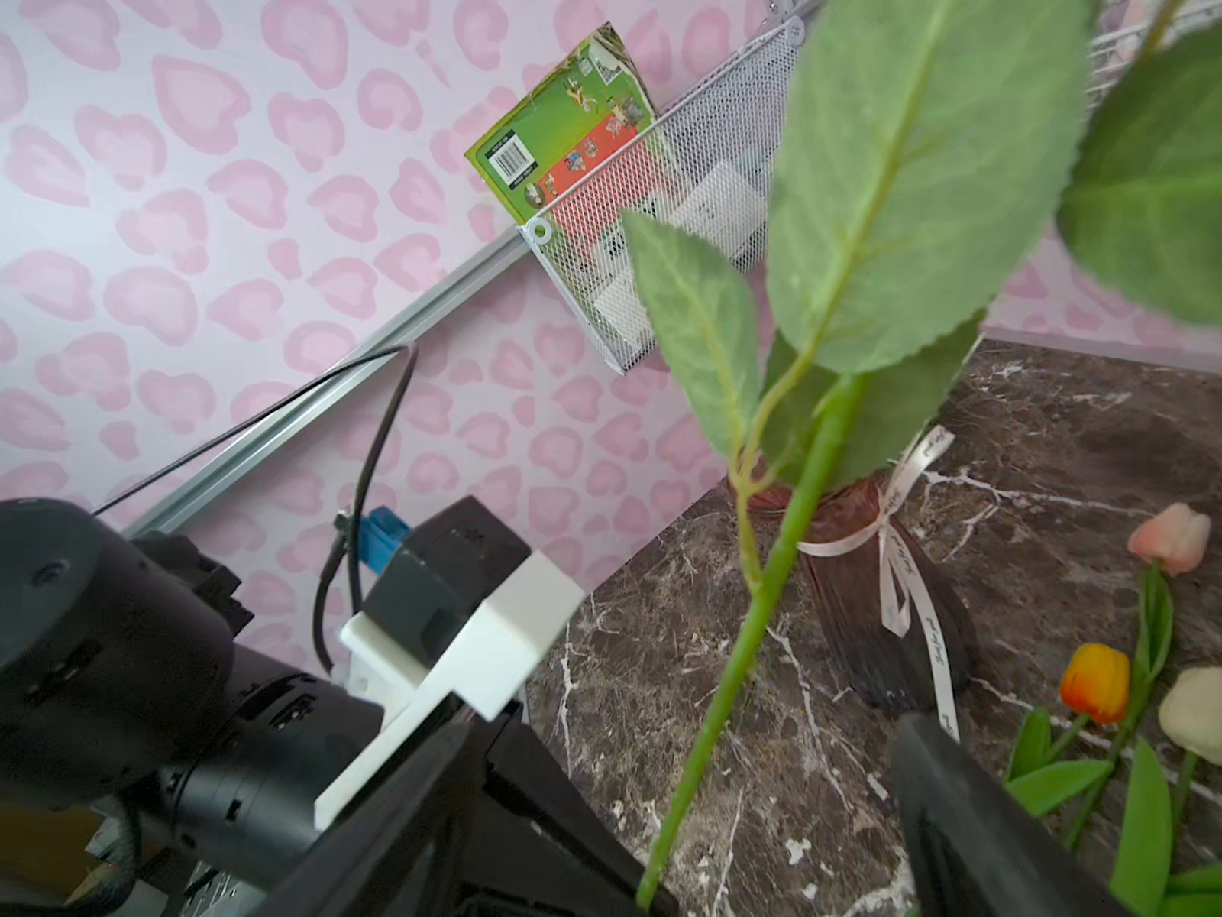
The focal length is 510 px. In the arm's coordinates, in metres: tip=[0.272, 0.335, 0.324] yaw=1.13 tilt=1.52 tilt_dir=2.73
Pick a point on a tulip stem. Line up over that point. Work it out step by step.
Tulip stem: at (1067, 737)
Going straight down, the gripper lands: below the image
Error right in the image ≈ 0.103 m
Error up in the image ≈ 0.140 m
Image right, in the arm's axes = (cos(yaw), sin(yaw)) = (cos(1.13), sin(1.13)) = (0.427, 0.904)
Image up, in the arm's axes = (-sin(yaw), cos(yaw)) = (-0.904, 0.427)
Move = error right × image right + error up × image up = 0.103 × (0.427, 0.904) + 0.140 × (-0.904, 0.427) = (-0.083, 0.153) m
Goal = tip + move = (0.272, 0.335) + (-0.083, 0.153) = (0.189, 0.488) m
Length of the move = √((-0.083)² + 0.153²) = 0.174 m
Lined up to begin with (within 0.02 m)? 0.174 ≥ 0.02, so no
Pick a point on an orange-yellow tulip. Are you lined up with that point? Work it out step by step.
Orange-yellow tulip: at (1097, 676)
Going straight down, the gripper lands: below the image
Error right in the image ≈ 0.133 m
Error up in the image ≈ 0.156 m
Image right, in the arm's axes = (cos(yaw), sin(yaw)) = (cos(1.13), sin(1.13)) = (0.427, 0.904)
Image up, in the arm's axes = (-sin(yaw), cos(yaw)) = (-0.904, 0.427)
Move = error right × image right + error up × image up = 0.133 × (0.427, 0.904) + 0.156 × (-0.904, 0.427) = (-0.084, 0.187) m
Goal = tip + move = (0.272, 0.335) + (-0.084, 0.187) = (0.188, 0.522) m
Length of the move = √((-0.084)² + 0.187²) = 0.205 m
Lined up (within 0.02 m)? 0.205 ≥ 0.02, so no
